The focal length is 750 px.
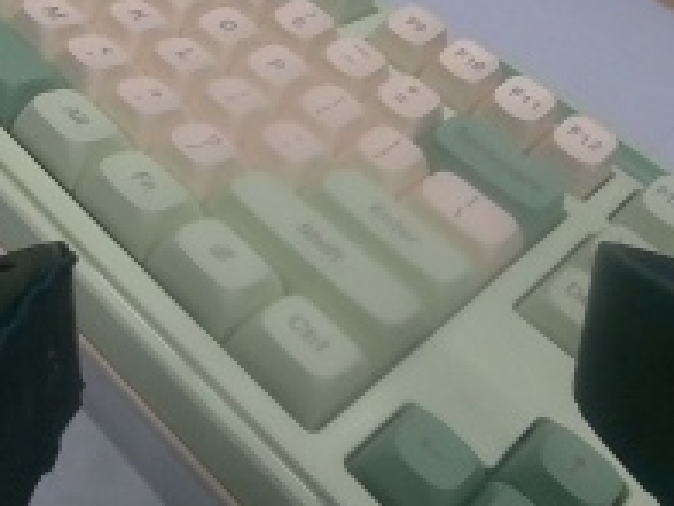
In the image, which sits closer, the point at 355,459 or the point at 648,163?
the point at 355,459

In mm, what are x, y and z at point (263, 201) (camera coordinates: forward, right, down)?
(154, -16, -11)

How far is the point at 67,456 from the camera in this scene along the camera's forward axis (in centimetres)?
13.4

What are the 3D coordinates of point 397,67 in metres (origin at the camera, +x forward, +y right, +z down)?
(0.212, 0.016, -0.052)

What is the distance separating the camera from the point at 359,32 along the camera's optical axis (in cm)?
21.9

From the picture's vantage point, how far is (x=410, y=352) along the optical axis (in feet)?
0.484

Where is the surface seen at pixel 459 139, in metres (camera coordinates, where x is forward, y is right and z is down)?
(0.186, 0.029, -0.028)

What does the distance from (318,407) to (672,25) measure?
1.113 feet

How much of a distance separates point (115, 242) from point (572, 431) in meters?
0.093

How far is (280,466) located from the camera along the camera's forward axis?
0.126 m

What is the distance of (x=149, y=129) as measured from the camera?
6.39 inches

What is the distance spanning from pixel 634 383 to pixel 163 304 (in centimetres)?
8.2

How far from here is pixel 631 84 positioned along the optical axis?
12.81 inches

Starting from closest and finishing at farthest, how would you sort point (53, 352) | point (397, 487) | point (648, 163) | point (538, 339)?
point (53, 352), point (397, 487), point (538, 339), point (648, 163)

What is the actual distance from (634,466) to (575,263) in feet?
0.277

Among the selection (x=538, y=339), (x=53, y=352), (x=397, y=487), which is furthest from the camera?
(x=538, y=339)

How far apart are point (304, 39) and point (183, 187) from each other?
64 mm

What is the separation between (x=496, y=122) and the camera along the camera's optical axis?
0.201 meters

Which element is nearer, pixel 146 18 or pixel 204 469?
pixel 204 469

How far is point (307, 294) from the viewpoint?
0.482ft

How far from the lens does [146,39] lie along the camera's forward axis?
184 millimetres

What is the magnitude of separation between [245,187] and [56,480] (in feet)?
0.222

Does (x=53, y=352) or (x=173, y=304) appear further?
(x=173, y=304)
